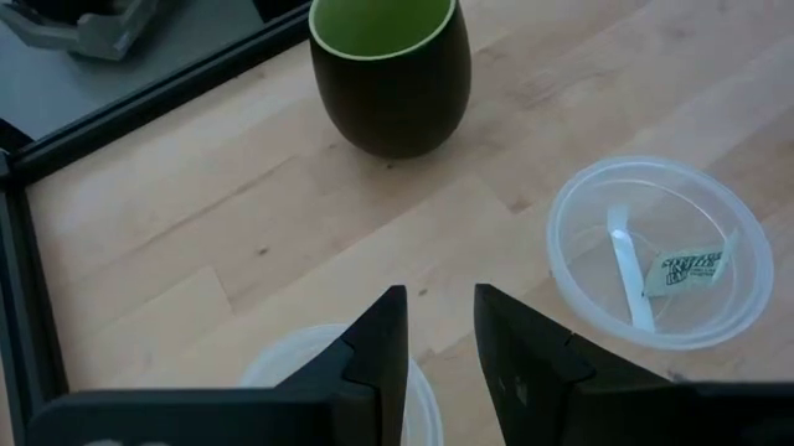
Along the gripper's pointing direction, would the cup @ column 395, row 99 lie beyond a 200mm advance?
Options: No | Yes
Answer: No
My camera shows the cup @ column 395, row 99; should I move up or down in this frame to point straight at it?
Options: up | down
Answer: up
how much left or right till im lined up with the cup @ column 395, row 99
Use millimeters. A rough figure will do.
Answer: 14mm to the left
